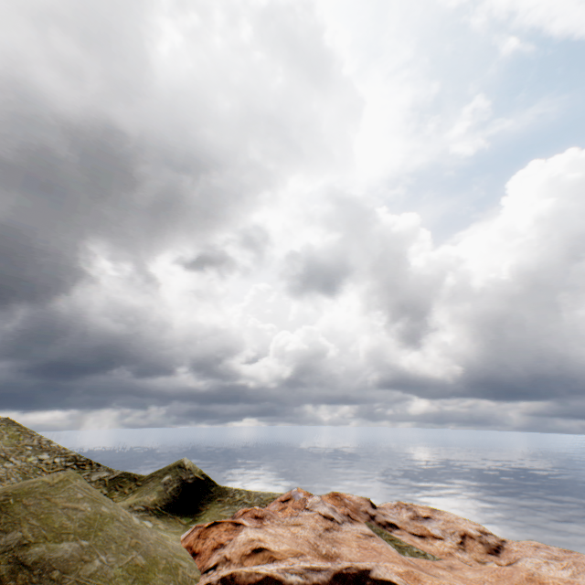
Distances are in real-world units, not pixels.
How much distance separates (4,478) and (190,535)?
26.0 metres

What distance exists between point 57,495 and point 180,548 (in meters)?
8.44

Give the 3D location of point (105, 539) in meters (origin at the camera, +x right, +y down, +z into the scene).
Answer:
(-9.29, 12.29, 14.54)

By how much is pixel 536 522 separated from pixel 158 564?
9211 cm

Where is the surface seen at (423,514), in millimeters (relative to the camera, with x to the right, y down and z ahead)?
(15765, 26642, 35156)

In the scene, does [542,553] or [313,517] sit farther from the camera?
[542,553]

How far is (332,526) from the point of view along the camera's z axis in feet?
78.3

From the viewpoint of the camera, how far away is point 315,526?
2291cm

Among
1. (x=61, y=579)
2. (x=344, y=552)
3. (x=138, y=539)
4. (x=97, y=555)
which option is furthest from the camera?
(x=344, y=552)

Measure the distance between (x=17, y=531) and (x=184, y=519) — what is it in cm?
2017

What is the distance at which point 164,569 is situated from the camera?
50.3 feet

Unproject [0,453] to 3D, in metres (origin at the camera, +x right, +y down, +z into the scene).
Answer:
(-34.60, 19.12, 34.66)

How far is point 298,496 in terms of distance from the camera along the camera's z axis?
28.0m

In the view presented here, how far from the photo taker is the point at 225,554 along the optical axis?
17.0 metres

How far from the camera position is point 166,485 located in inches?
1261

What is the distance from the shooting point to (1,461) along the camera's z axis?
33562mm

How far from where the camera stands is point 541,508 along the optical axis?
254 feet

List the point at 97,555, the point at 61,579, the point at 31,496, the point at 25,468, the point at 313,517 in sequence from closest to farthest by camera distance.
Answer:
the point at 61,579 → the point at 97,555 → the point at 31,496 → the point at 313,517 → the point at 25,468

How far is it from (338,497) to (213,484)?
1434 centimetres

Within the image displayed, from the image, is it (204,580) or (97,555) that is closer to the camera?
(97,555)

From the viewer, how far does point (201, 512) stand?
3023 cm

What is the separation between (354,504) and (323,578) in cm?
1853
